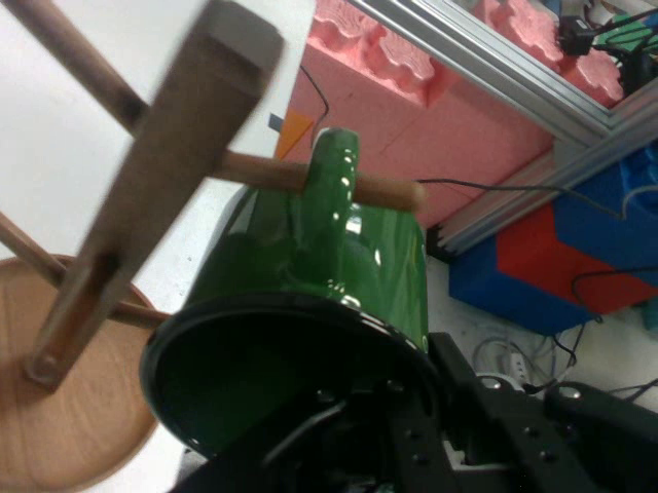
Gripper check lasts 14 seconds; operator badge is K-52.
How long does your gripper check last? The gripper check lasts 14 seconds.
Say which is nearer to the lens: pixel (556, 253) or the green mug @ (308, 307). the green mug @ (308, 307)
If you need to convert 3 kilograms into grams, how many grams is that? 3 kilograms is 3,000 grams.
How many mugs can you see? Just one
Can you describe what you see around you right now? A glossy green mug is close to my gripper, with a peg of a wooden stand passing through its handle. The stand is on a white surface. Behind it are pink foam, metal framing, colourful blocks and some loose cables.
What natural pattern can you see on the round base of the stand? Wood grain
